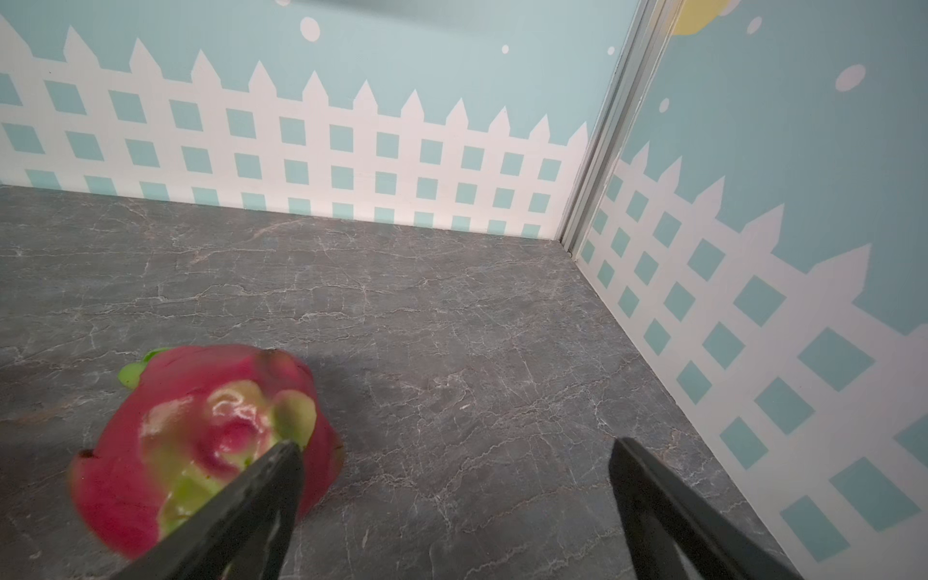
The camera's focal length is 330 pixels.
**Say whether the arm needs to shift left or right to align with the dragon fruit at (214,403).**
Left for the dragon fruit at (214,403).

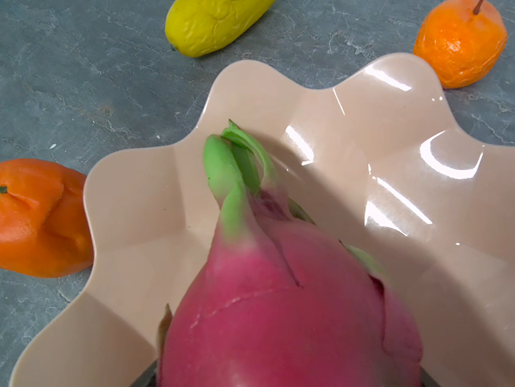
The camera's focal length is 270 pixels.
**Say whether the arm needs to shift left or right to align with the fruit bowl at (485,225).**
Right for the fruit bowl at (485,225).

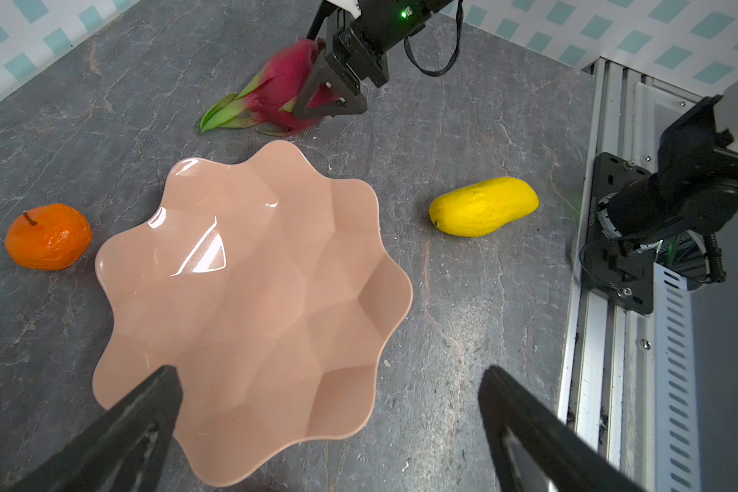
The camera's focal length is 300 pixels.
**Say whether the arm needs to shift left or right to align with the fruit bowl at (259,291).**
Left for the fruit bowl at (259,291).

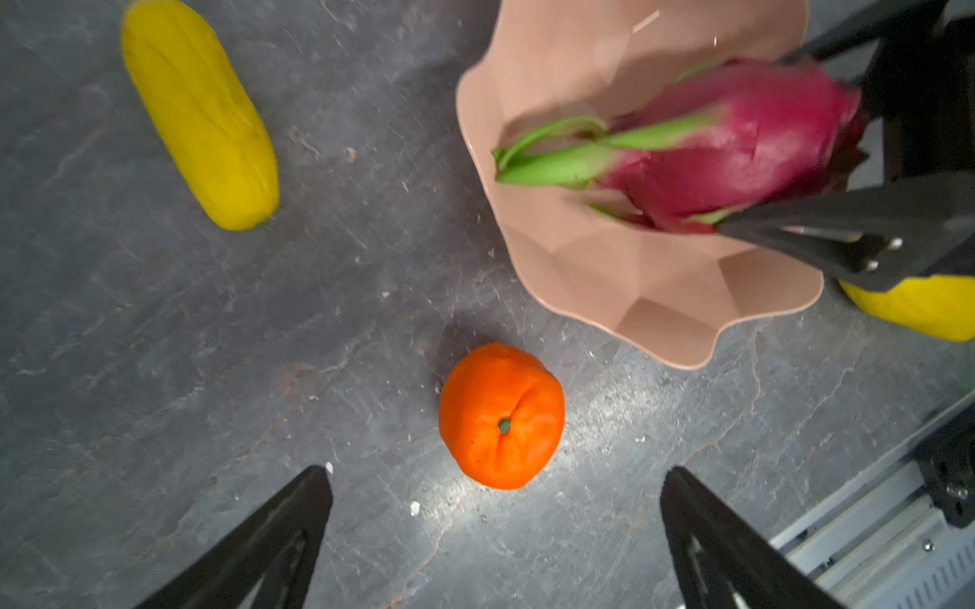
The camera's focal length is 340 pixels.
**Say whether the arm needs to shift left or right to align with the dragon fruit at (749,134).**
Right for the dragon fruit at (749,134).

